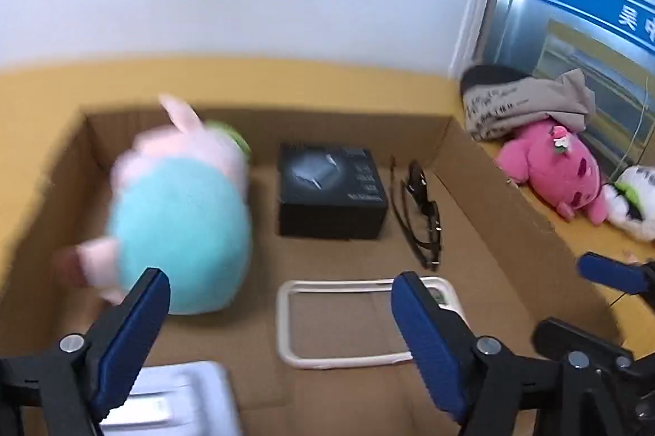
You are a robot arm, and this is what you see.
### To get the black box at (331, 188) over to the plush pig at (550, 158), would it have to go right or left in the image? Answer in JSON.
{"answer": "right"}

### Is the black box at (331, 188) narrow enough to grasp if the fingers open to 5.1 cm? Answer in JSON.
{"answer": false}

